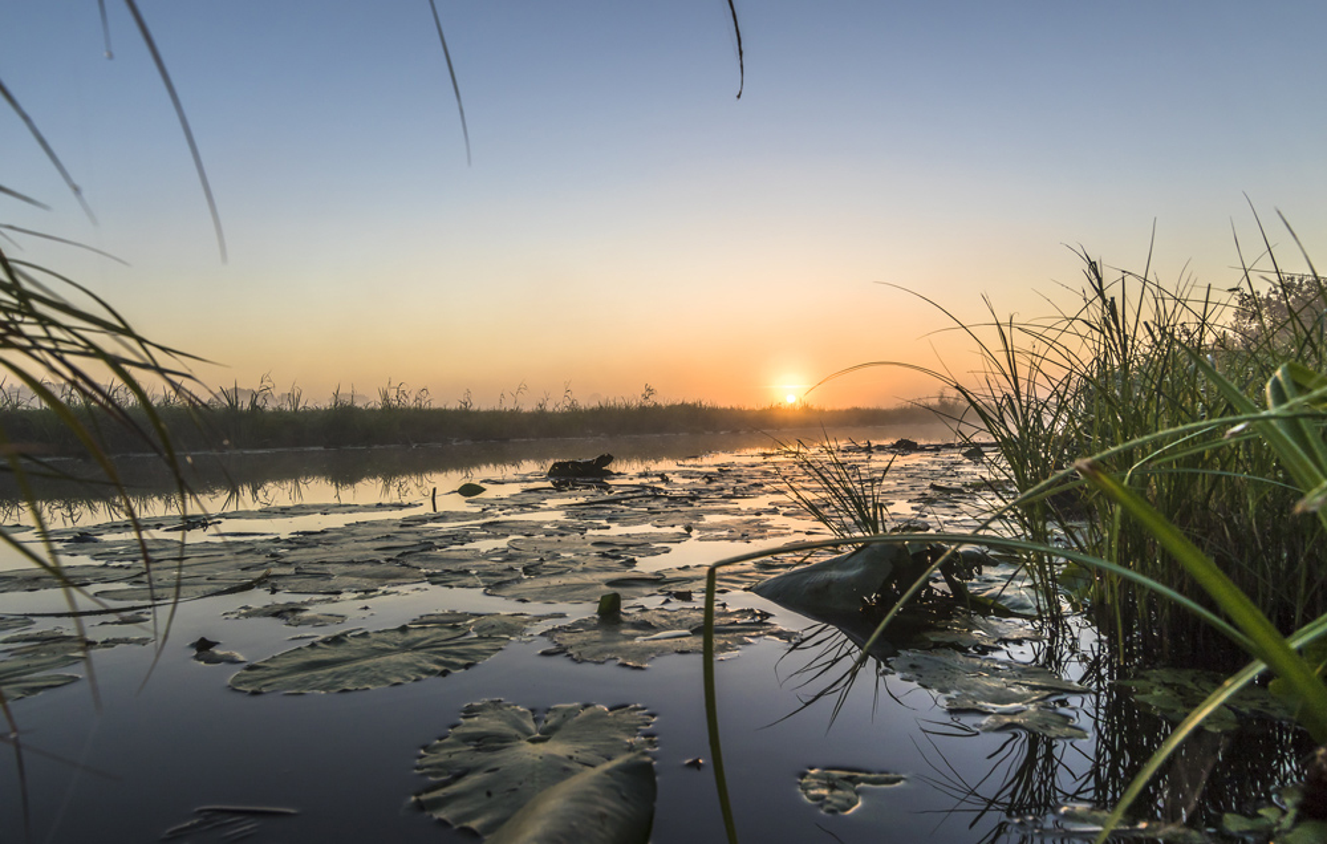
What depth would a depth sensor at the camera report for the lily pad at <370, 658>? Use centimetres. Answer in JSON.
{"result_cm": 91.3}

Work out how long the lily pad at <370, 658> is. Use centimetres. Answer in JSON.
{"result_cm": 30.0}

